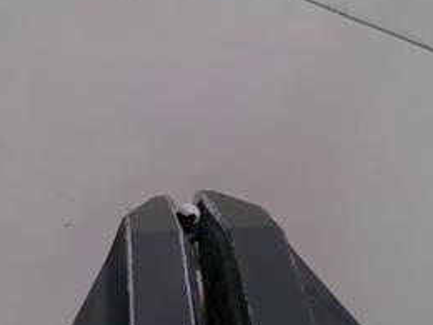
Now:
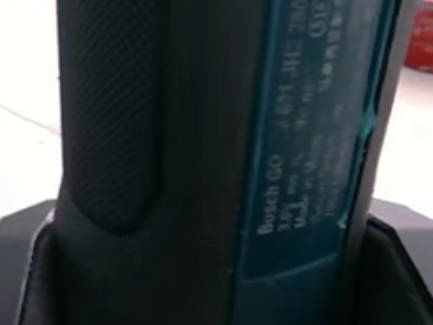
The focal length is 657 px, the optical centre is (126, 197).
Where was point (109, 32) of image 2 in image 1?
moved
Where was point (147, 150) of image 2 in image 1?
moved
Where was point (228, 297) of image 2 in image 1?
moved
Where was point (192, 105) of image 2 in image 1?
moved
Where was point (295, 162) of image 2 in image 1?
moved
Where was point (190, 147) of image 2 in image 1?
moved
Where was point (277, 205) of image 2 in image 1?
moved
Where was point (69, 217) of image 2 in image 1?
on the gripper
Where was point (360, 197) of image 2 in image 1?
on the gripper
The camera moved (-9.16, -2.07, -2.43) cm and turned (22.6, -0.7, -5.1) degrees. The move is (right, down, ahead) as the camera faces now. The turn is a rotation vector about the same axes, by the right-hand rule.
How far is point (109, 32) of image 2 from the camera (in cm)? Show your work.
Match in image 1: it moved, so can't triangulate
Depth ≈ 6.2 cm
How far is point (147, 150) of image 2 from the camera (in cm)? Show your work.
Match in image 1: it moved, so can't triangulate
Depth ≈ 6.3 cm
